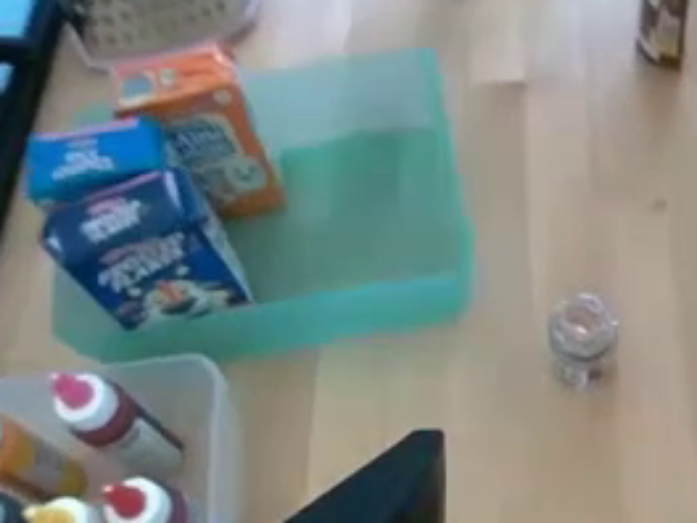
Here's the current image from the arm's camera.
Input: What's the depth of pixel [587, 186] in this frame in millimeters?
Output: about 590 millimetres
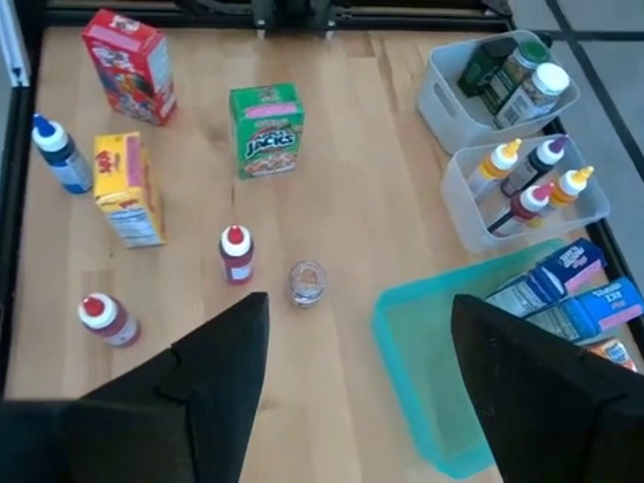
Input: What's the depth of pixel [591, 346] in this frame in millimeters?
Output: about 416 millimetres
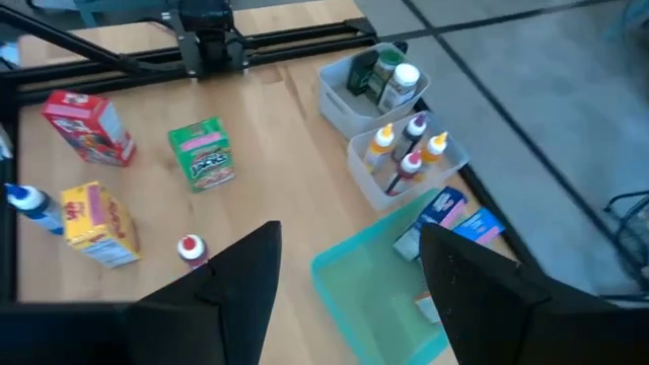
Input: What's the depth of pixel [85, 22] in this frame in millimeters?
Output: about 1688 millimetres
